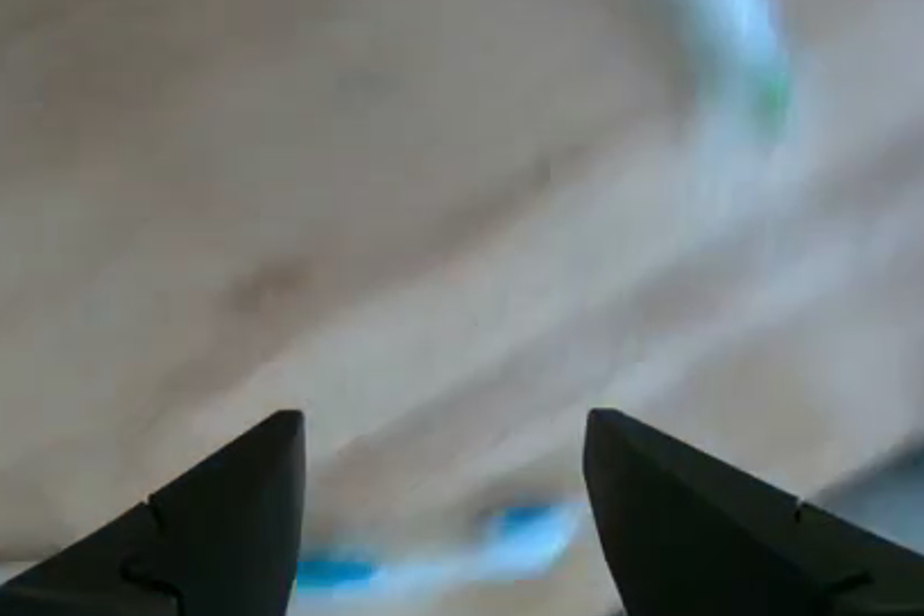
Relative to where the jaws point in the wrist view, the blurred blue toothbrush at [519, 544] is 11 centimeters down.
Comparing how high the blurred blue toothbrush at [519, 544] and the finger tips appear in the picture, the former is lower.
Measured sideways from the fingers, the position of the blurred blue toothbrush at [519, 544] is 4 centimeters right.
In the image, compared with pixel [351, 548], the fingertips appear higher.
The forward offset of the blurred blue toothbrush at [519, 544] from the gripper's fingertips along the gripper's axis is 12 centimeters.
